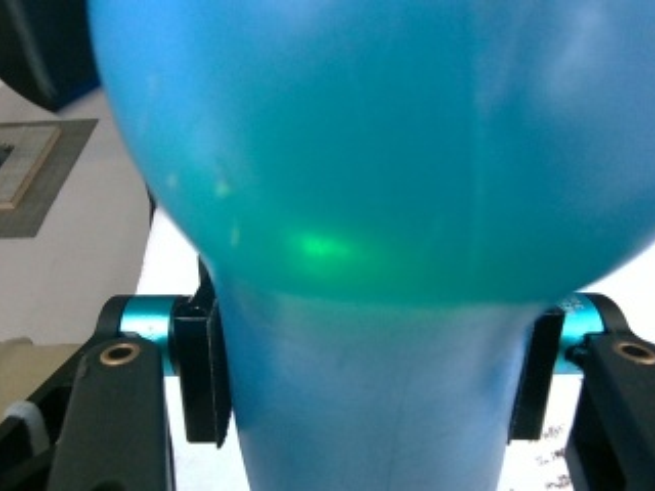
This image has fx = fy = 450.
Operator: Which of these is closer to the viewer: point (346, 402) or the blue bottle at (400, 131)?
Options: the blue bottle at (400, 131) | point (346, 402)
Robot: the blue bottle at (400, 131)
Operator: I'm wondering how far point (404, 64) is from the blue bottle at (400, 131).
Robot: 0.6 centimeters.
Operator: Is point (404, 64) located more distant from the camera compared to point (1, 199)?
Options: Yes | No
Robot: No
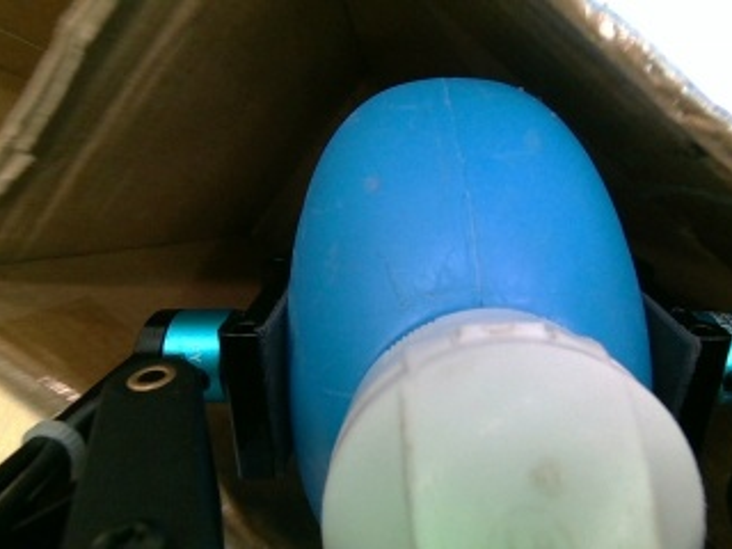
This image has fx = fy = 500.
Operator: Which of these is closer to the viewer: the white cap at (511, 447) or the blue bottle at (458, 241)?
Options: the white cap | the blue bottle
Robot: the white cap
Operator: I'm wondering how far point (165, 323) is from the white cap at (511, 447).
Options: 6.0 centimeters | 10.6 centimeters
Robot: 6.0 centimeters
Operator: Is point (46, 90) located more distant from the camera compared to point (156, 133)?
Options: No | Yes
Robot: No
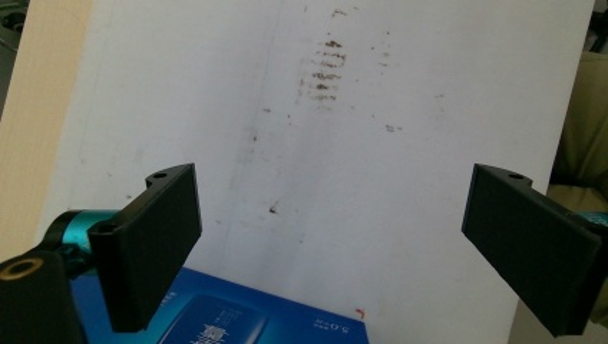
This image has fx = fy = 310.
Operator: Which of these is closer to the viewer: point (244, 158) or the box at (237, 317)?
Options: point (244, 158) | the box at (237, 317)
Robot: the box at (237, 317)
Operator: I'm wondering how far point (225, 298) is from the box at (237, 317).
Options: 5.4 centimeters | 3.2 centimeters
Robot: 3.2 centimeters
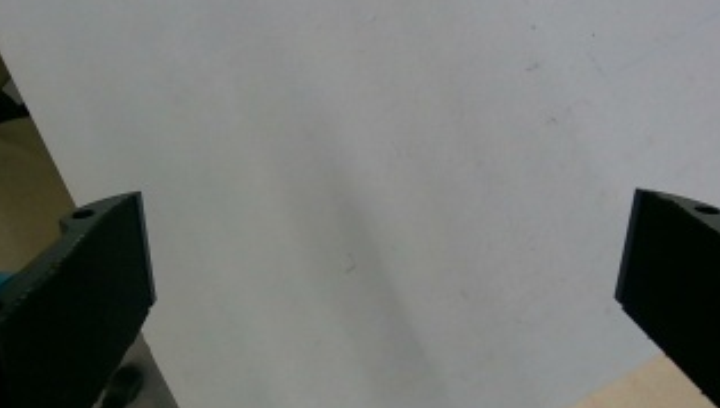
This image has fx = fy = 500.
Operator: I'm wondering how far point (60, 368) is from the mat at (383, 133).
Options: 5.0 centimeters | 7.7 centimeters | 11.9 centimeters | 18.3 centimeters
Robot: 18.3 centimeters
